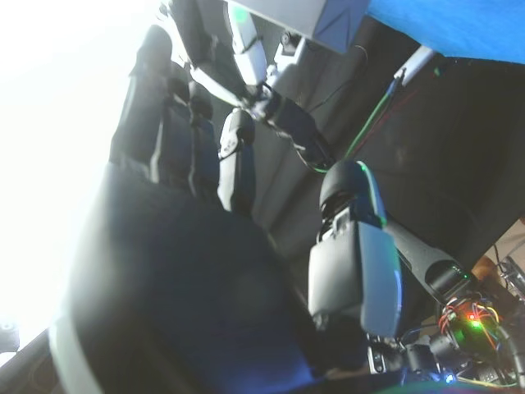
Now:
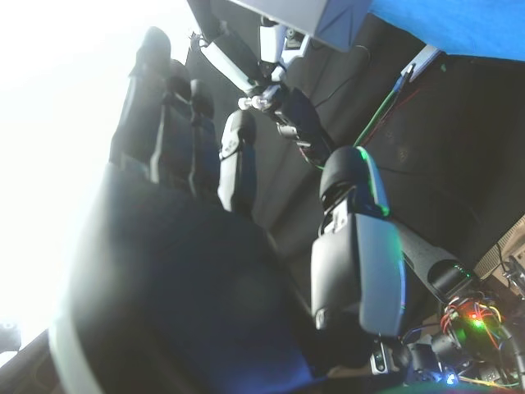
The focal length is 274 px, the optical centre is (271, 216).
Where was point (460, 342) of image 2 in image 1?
[458, 343]
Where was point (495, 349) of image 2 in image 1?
[492, 349]
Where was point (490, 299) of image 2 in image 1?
[488, 299]
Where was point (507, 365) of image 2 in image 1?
[505, 366]
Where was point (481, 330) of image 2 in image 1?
[478, 331]
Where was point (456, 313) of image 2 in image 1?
[454, 313]
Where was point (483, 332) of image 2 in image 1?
[481, 333]
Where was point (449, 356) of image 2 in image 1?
[447, 357]
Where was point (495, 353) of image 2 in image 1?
[492, 353]
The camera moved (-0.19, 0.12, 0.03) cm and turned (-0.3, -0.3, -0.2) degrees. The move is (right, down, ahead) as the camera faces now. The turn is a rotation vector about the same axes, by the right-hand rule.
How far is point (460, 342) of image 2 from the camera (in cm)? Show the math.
Same point in image 1: (458, 343)
Lens distortion: too large to triangulate
Estimated depth ≈ 42.8 cm
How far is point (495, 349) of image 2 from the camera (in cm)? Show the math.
Same point in image 1: (492, 349)
Lens distortion: too large to triangulate
Estimated depth ≈ 41.6 cm
